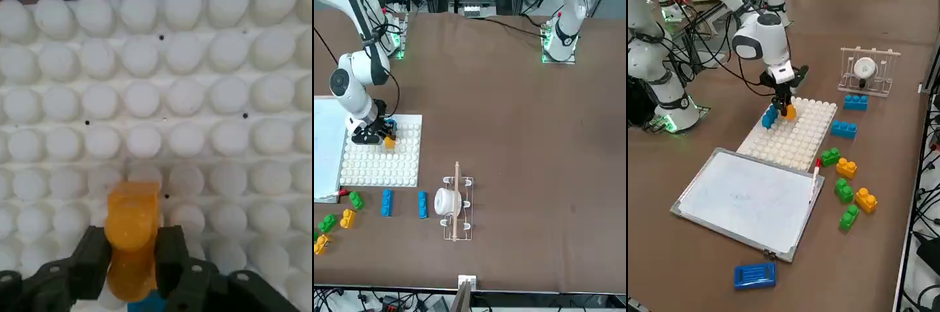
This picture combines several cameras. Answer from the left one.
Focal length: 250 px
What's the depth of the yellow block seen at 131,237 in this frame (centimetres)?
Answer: Approx. 11.9 centimetres
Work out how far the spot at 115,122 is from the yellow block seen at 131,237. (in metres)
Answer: Approx. 0.106 metres
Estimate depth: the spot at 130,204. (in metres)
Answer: Approx. 0.123 metres
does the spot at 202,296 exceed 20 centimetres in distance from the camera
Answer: No
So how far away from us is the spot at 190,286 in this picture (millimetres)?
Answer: Approx. 85 millimetres
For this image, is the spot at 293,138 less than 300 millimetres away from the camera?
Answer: Yes
